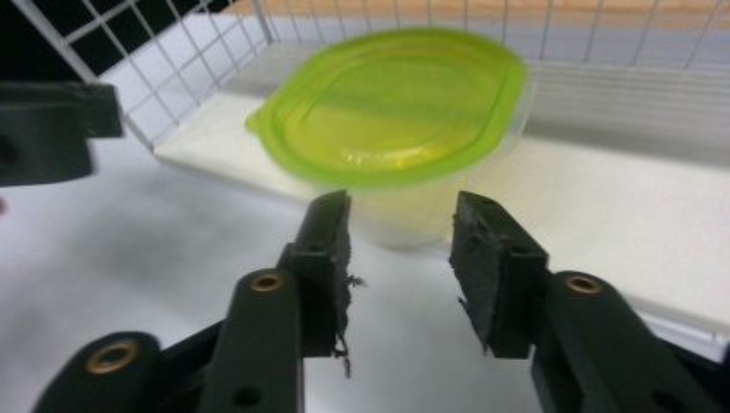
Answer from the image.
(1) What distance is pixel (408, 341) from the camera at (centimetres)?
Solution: 16.4
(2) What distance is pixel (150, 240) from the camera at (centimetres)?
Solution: 23.8
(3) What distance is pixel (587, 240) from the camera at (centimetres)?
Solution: 16.1
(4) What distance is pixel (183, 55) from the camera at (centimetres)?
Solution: 40.7
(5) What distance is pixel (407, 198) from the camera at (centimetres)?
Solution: 19.7
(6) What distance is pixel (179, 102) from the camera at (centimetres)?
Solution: 34.0
